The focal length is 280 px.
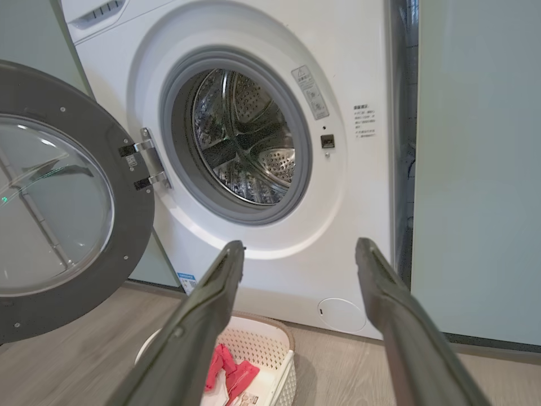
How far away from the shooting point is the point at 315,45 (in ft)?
1.215

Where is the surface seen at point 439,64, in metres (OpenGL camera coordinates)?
(0.212, 0.174, -0.322)

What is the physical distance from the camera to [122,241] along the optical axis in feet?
1.985

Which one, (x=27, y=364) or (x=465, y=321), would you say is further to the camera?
(x=27, y=364)

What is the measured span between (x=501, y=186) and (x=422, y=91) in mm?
178

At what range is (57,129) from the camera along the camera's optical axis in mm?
483

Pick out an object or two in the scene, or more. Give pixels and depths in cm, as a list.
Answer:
- drum (244, 138): 74.6 cm

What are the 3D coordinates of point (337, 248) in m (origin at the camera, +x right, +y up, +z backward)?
(0.130, -0.089, -0.522)

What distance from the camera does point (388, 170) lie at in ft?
1.342

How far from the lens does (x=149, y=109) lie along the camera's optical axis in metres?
0.585

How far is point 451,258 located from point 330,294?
257 mm

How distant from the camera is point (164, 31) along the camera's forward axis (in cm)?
47.5

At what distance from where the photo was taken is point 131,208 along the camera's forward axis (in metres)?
0.607

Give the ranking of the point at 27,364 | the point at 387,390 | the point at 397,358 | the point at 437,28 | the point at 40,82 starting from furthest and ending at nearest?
the point at 27,364 > the point at 387,390 > the point at 40,82 > the point at 437,28 > the point at 397,358

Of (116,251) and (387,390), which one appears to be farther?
(116,251)

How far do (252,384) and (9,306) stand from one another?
0.467 m

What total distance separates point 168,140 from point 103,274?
30.4 centimetres

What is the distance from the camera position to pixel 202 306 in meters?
0.077
